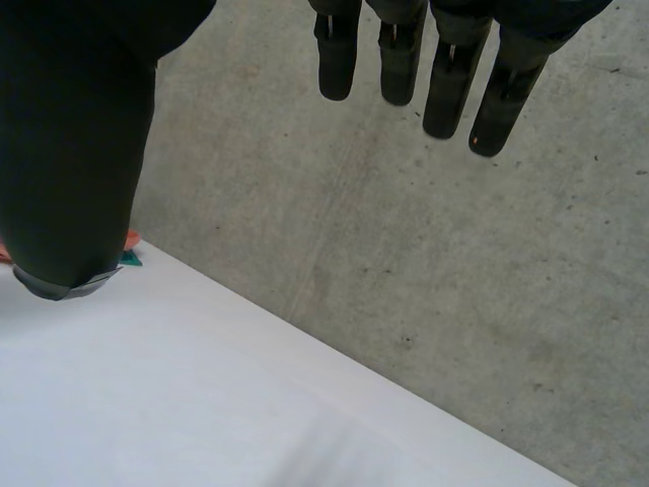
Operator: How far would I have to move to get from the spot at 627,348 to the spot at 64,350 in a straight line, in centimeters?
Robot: 71.9 cm
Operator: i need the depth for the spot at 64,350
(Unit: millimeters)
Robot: 426 mm
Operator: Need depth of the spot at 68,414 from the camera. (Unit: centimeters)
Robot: 34.9 cm
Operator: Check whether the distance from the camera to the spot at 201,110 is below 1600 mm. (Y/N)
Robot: Y
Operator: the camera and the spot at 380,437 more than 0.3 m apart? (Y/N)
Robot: Y
